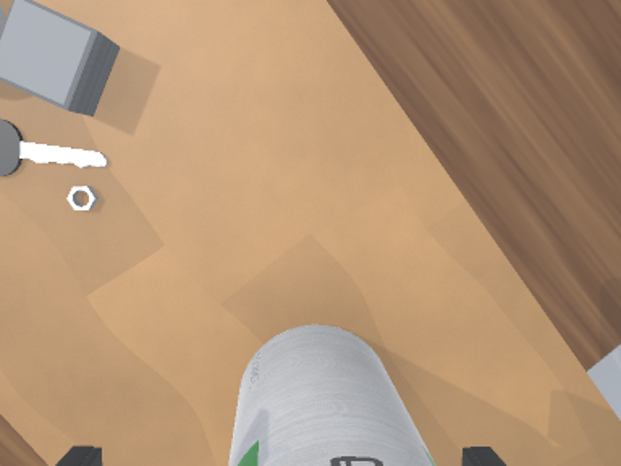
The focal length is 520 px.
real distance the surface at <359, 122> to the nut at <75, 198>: 4.8 inches
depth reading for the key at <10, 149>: 8.2 inches
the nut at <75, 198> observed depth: 8.4 inches
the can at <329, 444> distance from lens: 5.2 inches
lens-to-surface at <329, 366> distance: 7.1 inches
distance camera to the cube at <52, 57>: 7.0 inches
